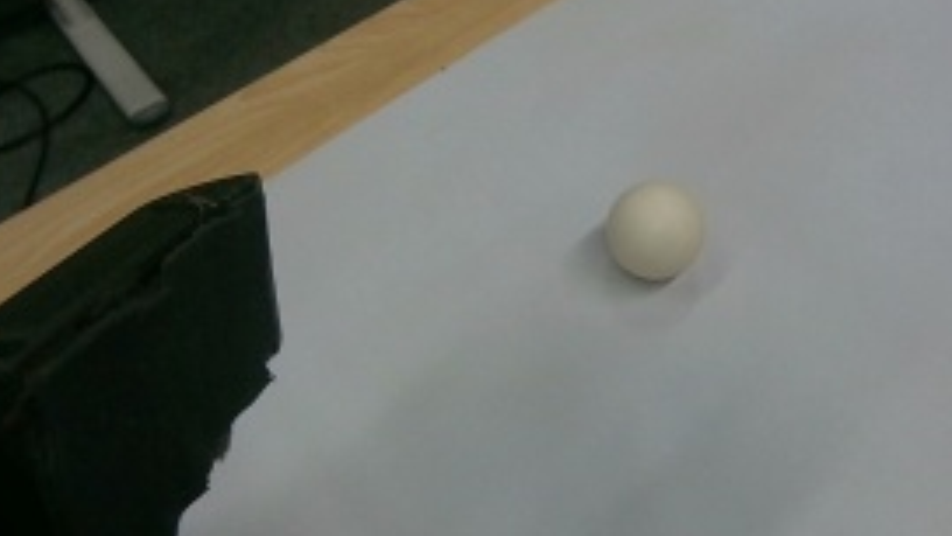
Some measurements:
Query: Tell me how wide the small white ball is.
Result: I'd put it at 3.8 centimeters.
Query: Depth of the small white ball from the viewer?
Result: Maybe 29.9 centimeters.
